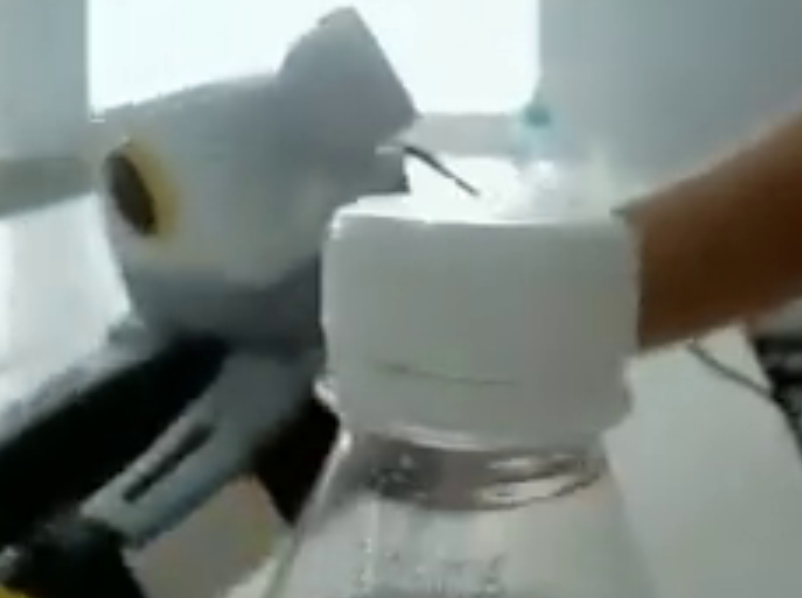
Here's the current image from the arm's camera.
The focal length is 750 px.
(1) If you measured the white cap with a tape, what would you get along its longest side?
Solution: approx. 32 mm
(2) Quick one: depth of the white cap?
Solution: approx. 70 mm
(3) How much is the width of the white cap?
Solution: approx. 22 mm
